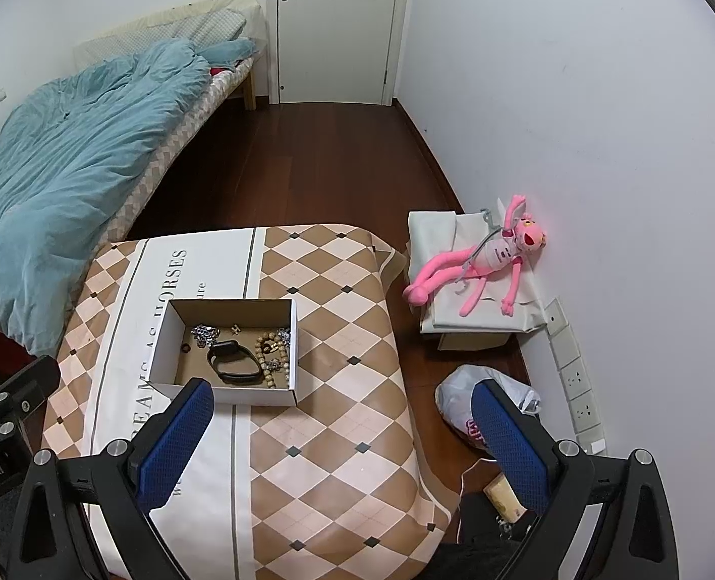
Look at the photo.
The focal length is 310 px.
how far is it the checkered cloth seen at (334,454) to the black wristband seen at (234,367)
I need it in inches.
6.9 inches
I'd like the distance from the camera to the black wristband seen at (234,367). I need it in inches.
15.2 inches
So how far away from us is the pink plush toy seen at (483,257) in this picture (inches)?
32.7 inches
